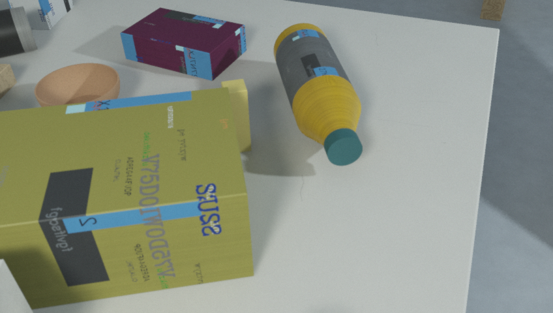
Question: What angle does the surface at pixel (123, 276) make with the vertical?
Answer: 0 deg

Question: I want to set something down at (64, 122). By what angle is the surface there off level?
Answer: 0 deg

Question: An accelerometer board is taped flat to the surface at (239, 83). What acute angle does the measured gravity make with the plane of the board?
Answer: 90 deg

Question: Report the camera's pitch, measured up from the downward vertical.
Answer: 50 deg

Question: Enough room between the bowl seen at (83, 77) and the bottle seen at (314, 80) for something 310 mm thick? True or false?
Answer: false

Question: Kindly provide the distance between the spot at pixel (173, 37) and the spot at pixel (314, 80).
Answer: 205 mm

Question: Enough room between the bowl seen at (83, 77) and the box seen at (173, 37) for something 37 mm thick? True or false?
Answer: true

